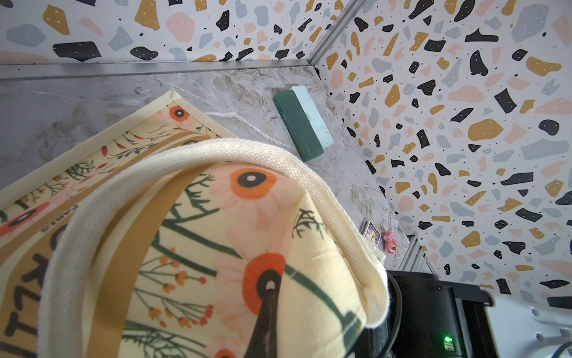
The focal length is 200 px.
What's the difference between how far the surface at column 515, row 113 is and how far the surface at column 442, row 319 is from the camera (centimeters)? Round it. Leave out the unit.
35
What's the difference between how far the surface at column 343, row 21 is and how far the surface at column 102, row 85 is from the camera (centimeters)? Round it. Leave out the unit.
32
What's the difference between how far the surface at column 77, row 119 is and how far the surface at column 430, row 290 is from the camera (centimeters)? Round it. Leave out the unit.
13
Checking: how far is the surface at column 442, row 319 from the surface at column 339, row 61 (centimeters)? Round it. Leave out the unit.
78
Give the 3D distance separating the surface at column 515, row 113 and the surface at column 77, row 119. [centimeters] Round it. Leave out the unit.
94
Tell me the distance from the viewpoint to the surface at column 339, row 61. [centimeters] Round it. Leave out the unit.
73
